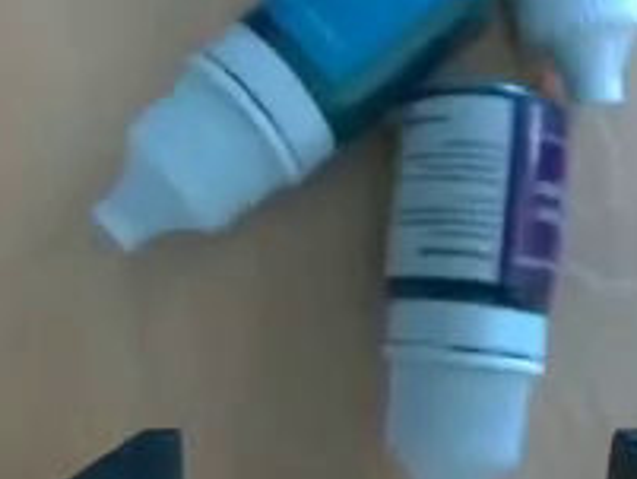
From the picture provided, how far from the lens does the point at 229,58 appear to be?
0.362ft

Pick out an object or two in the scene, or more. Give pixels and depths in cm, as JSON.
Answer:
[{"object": "purple-labelled bottle", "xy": [461, 287], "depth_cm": 10.8}, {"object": "blue bottle", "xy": [286, 61], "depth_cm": 10.9}]

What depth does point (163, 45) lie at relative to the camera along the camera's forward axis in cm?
12.4

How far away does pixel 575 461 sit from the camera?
12.4 centimetres

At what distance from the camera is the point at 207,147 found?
4.31 inches

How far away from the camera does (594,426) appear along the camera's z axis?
12.5 centimetres

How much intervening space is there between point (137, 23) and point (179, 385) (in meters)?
0.04

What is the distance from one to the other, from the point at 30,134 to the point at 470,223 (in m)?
0.05

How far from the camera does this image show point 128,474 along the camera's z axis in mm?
92

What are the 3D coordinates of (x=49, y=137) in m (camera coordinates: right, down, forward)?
(-0.031, -0.012, 0.121)

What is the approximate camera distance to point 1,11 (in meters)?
0.12

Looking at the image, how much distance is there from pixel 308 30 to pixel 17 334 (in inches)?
1.87

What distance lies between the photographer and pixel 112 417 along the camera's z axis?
4.64 inches

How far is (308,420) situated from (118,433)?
2.2cm

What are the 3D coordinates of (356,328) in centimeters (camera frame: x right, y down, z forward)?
(0.5, 1.1, 12.3)
